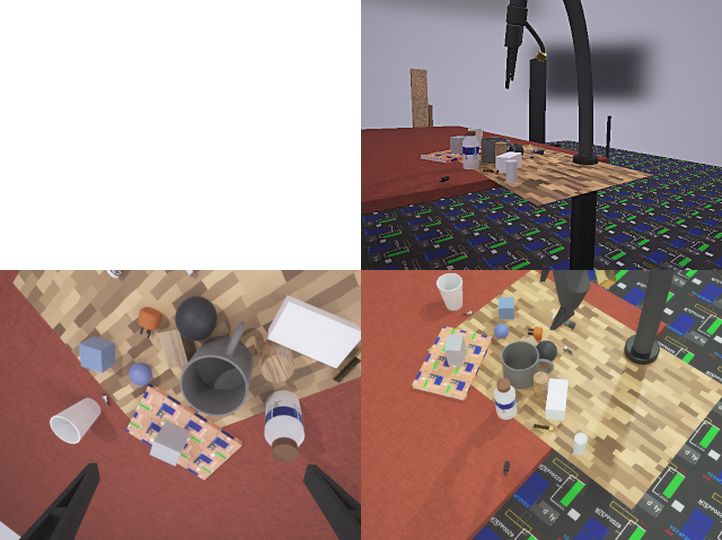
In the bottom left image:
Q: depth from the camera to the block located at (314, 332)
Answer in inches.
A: 10.3
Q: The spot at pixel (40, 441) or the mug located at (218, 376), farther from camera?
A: spot at pixel (40, 441)
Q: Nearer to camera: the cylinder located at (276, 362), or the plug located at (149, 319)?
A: cylinder
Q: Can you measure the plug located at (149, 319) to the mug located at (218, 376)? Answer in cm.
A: 13.6
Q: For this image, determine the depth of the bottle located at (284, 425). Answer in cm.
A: 29.2
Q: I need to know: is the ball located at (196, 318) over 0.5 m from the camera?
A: no
